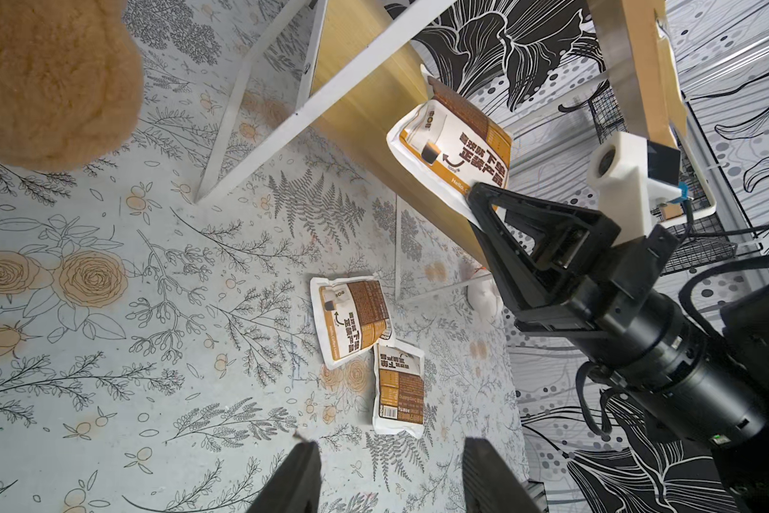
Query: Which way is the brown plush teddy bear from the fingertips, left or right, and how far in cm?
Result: 18.5 centimeters to the left
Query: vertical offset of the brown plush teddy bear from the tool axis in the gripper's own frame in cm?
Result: 9.6 centimeters up
